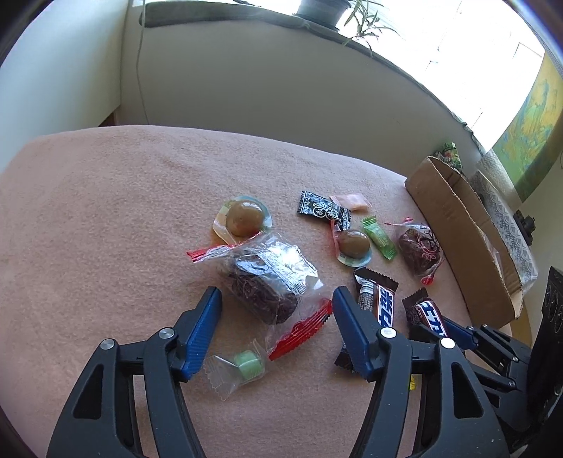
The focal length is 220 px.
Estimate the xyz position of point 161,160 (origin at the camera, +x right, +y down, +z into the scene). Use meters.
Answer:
(-0.107, -0.067, 0.170)

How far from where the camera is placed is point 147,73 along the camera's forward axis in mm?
379

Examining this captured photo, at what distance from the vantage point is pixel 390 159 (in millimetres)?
748

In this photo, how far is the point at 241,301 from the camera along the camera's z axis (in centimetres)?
11.9

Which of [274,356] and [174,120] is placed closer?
[274,356]

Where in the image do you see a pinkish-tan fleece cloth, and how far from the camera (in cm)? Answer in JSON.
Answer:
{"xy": [105, 211], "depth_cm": 12.5}

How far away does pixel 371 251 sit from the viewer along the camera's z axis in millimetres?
186

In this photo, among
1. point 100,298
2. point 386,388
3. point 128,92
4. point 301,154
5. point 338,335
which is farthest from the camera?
point 128,92

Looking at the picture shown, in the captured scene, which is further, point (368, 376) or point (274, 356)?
point (274, 356)

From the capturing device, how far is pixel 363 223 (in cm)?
19.8

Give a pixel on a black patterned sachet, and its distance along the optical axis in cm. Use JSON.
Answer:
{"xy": [324, 209], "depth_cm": 18.4}

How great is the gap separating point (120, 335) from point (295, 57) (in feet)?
2.06

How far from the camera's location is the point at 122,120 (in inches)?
18.48

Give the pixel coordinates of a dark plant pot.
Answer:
[320,11]

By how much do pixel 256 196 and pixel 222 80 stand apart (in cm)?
47.9

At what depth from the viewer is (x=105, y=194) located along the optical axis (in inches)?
5.21

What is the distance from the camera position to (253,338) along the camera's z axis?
0.12 meters

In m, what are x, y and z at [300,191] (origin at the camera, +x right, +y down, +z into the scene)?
(0.022, -0.041, 0.201)

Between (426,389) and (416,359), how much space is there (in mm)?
16

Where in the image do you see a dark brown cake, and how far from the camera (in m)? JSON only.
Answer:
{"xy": [264, 282], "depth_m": 0.107}

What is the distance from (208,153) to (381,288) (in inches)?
7.64
